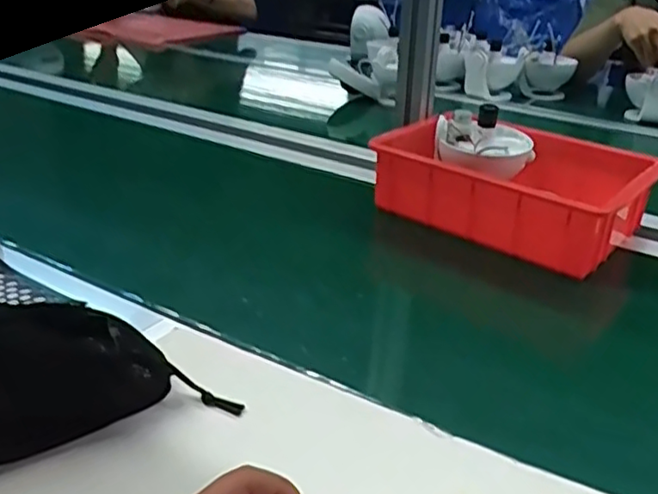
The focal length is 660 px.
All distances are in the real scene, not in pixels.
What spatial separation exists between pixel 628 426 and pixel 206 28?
1218 mm

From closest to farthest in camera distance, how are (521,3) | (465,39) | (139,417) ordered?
(139,417)
(465,39)
(521,3)

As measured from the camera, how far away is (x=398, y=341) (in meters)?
0.993

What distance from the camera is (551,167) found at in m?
0.805

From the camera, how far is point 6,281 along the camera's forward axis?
0.611 metres

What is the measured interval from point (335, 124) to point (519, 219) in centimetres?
64.4

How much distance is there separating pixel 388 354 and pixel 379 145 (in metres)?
0.362

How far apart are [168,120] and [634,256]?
78.6cm

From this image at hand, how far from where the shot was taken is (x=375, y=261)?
0.959 metres

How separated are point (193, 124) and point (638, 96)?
2.630ft

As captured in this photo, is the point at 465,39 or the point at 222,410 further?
the point at 465,39

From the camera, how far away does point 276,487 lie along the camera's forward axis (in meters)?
0.319

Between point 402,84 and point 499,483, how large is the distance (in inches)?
21.14

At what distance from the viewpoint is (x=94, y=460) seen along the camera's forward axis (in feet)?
1.450

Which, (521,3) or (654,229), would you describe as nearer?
(654,229)

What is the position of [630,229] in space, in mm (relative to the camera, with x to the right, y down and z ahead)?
(339, -20, 735)

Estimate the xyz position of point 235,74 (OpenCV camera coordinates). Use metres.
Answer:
(-0.271, -0.499, 1.931)

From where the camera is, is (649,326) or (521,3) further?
(521,3)

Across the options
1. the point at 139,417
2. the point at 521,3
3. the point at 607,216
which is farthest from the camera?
the point at 521,3

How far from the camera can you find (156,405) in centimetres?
46.6

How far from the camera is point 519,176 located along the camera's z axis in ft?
2.612

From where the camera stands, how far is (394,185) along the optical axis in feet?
2.490

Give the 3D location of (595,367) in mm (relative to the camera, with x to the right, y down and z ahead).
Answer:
(337, 153, 827)
